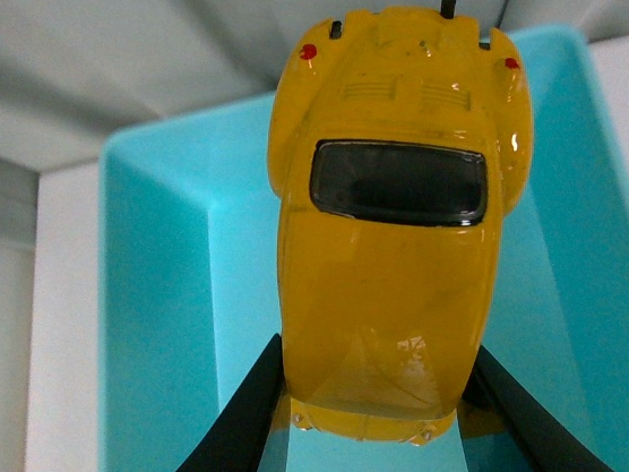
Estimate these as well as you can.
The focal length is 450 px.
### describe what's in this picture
A gripper with black fingers holds a yellow-orange toy car over a teal bin, with grey fabric-like material behind it.

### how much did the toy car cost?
Can't tell from the photo.

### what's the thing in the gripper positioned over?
It's held above a teal bin.

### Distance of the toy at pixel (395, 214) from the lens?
6.8 centimeters

